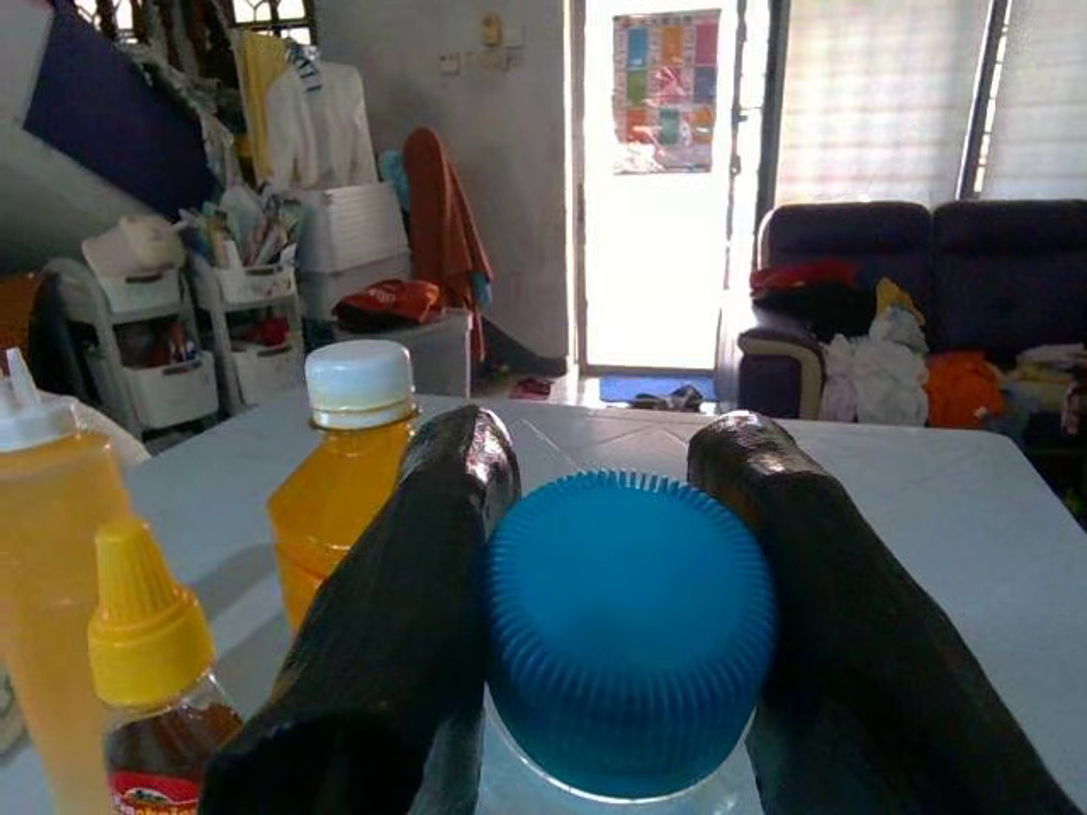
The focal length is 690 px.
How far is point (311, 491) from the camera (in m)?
0.190
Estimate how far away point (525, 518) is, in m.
0.072
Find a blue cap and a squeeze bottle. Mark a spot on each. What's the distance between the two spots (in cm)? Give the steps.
Blue cap: at (632, 595), depth ~ 6.5 cm
Squeeze bottle: at (61, 488), depth ~ 24.4 cm
Offset across the image ~ 18.0 cm
Depth offset = 24.4 - 6.5 = 17.9 cm
Total distance = sqrt(offset across the image**2 + depth offset**2) = sqrt(18.0**2 + 17.9**2) = 25.4 cm
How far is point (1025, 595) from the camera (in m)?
0.410
